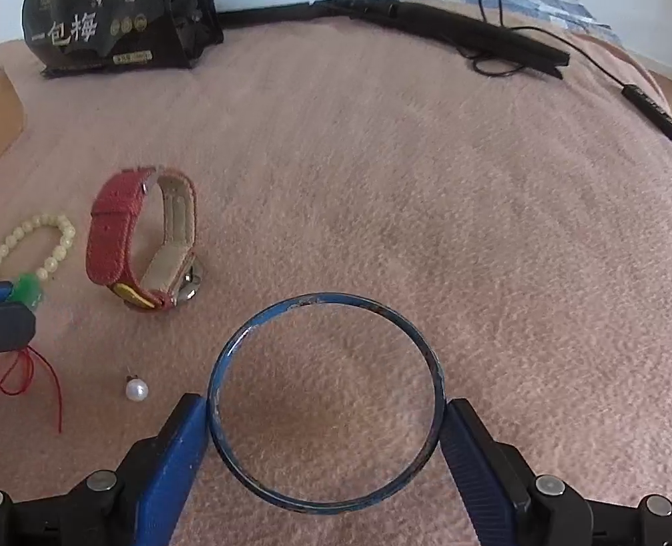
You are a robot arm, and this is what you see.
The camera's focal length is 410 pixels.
* **shallower of the spot at pixel (357, 145) and the spot at pixel (378, 269):** The spot at pixel (378, 269)
* **lens-to-spot at pixel (132, 50) distance:** 0.300 m
* **the spot at pixel (59, 269) camera range:** 0.180 m
* **the spot at pixel (59, 269) distance from the spot at pixel (378, 269):** 0.162 m
* **the spot at pixel (41, 105) depth:** 0.305 m
* **depth reading for the spot at pixel (490, 488):** 0.075 m
* **point-to-point distance the spot at pixel (490, 488)–the spot at pixel (132, 50):** 0.399 m
* **depth of the spot at pixel (45, 408):** 0.136 m
